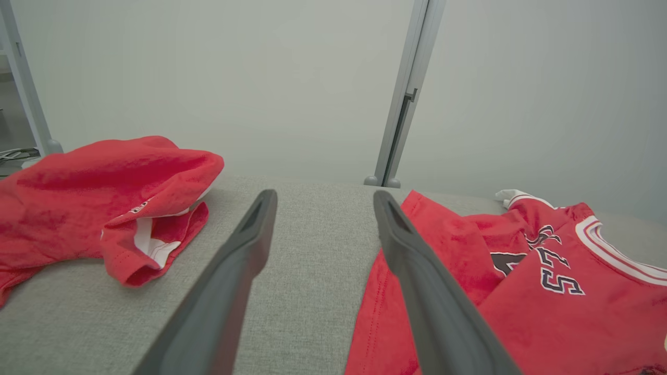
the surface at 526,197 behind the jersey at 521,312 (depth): 0.172 meters
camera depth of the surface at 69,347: 0.172 meters
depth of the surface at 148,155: 0.273 meters
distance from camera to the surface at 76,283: 0.220 meters
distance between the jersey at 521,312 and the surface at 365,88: 0.581 meters
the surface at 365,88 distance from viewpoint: 0.675 meters
